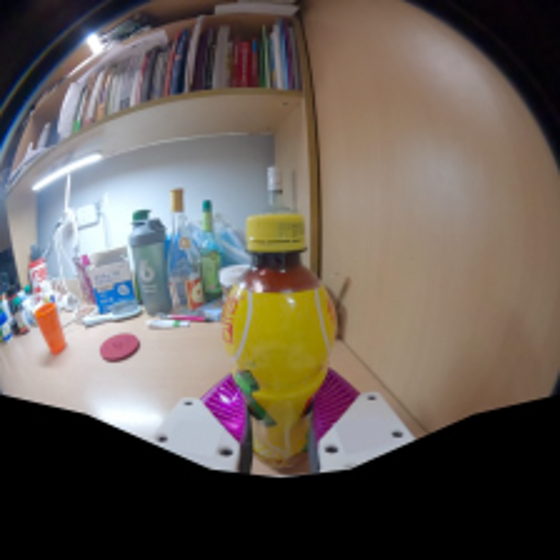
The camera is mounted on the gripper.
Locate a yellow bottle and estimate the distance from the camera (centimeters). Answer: (x=278, y=338), 8 cm
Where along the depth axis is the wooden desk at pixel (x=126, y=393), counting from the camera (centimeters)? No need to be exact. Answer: 21
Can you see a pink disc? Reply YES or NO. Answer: YES.
